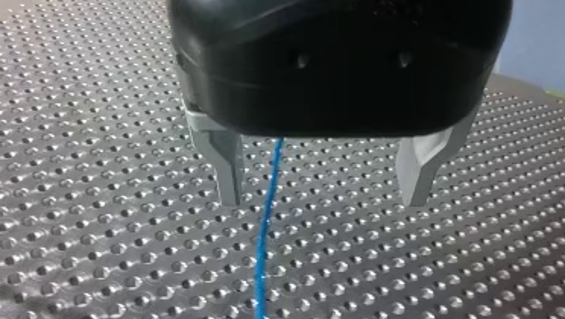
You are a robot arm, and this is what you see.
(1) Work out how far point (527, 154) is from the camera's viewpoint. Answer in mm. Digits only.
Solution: 497
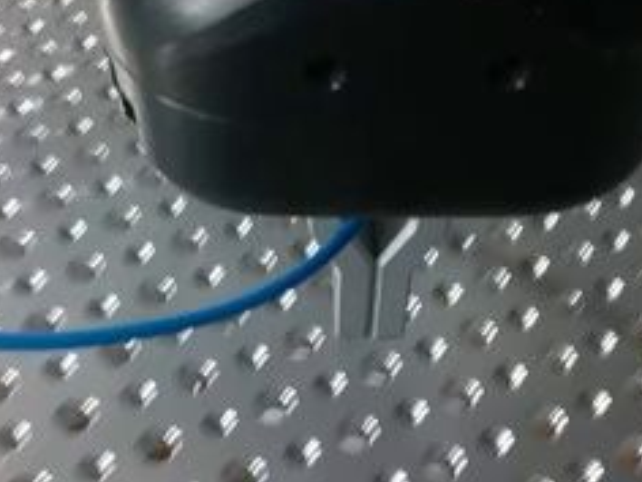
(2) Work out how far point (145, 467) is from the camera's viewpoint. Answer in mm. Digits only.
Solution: 176
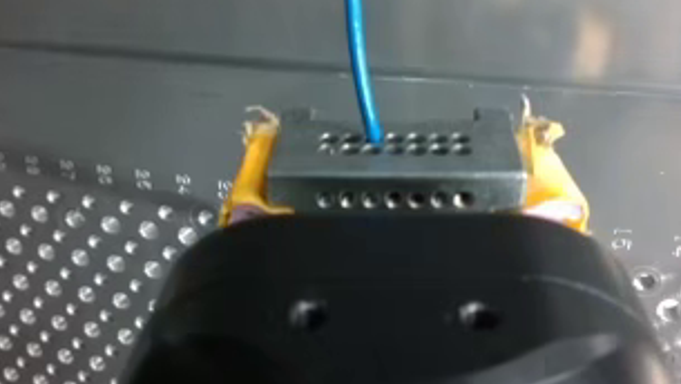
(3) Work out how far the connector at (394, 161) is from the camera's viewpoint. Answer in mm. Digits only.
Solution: 113
